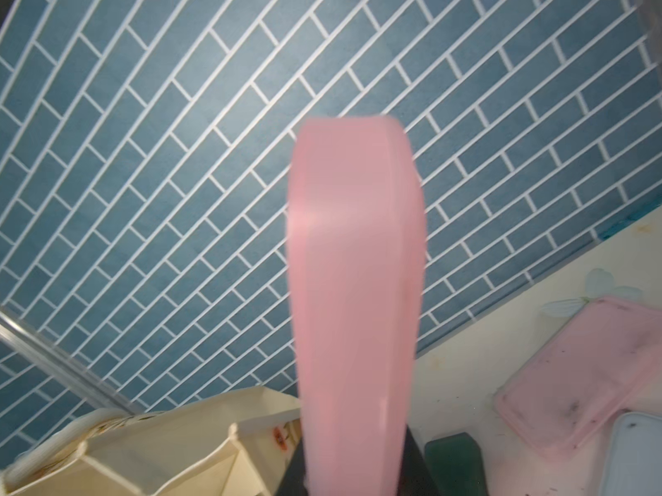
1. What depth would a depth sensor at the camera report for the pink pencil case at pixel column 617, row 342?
0.317 m
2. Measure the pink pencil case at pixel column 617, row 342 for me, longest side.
0.205 m
